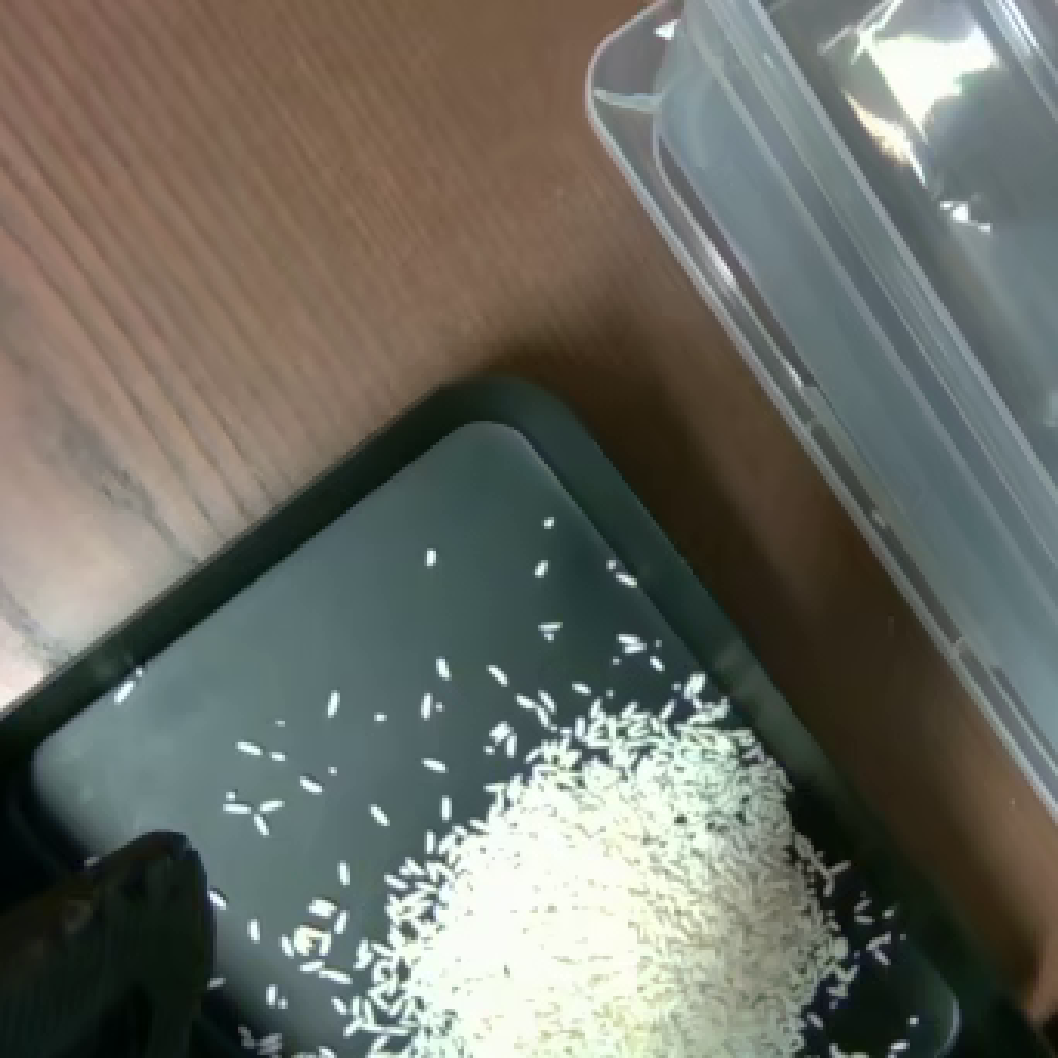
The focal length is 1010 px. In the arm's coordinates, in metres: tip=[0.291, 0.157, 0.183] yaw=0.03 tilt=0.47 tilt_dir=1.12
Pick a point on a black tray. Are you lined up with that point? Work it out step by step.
Black tray: at (484, 481)
Going straight down, the gripper lands at: (484, 623)
Error right in the picture: about -0.001 m
Error up in the picture: about 0.040 m
Picture right, in the arm's axes = (cos(yaw), sin(yaw)) = (cos(0.03), sin(0.03)) = (1.000, 0.030)
Picture up, in the arm's axes = (-sin(yaw), cos(yaw)) = (-0.030, 1.000)
Move = error right * picture right + error up * picture up = -0.001 * (1.000, 0.030) + 0.040 * (-0.030, 1.000) = (-0.002, 0.040) m
Target = tip + move = (0.291, 0.157) + (-0.002, 0.040) = (0.289, 0.197) m
Distance to move = sqrt((-0.002)^2 + 0.040^2) = 0.040 m
Lined up (within 0.02 m)? 0.040 >= 0.02, so no
